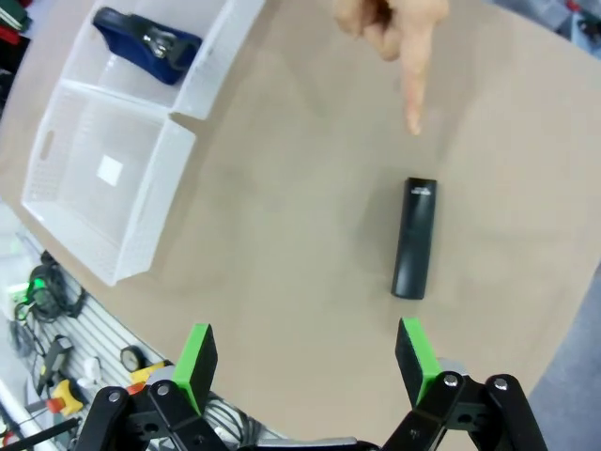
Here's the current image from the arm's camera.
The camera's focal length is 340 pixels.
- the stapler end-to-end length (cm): 11
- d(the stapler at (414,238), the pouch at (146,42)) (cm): 37
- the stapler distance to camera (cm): 30
